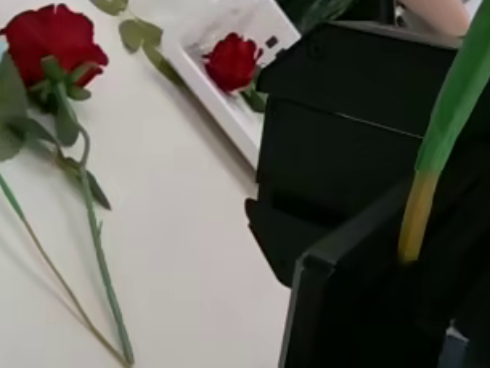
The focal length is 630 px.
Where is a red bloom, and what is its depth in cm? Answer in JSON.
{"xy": [28, 39], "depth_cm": 51.2}
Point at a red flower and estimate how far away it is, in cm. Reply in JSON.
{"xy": [235, 61], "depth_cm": 80.1}
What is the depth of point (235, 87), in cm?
84.0
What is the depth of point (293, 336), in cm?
8.1
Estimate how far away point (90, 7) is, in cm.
74.7
